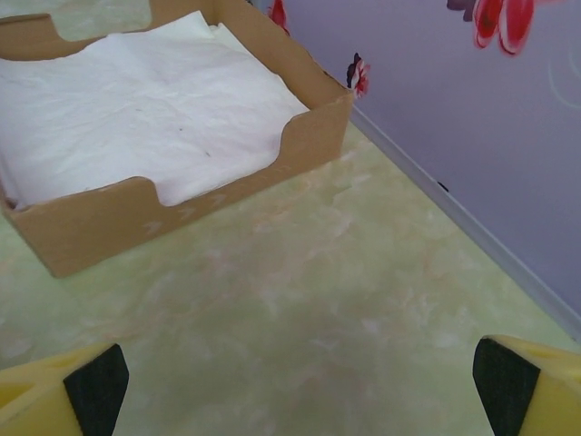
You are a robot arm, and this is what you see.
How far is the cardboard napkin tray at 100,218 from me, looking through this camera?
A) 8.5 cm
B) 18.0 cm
B) 18.0 cm
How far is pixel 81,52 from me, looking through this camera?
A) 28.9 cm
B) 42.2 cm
A) 28.9 cm
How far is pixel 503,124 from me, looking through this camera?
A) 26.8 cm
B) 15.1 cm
A) 26.8 cm
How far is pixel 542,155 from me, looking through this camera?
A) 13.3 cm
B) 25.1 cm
B) 25.1 cm
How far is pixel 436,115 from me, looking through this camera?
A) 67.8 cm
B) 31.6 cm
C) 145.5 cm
B) 31.6 cm
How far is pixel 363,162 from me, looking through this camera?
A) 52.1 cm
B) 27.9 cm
B) 27.9 cm
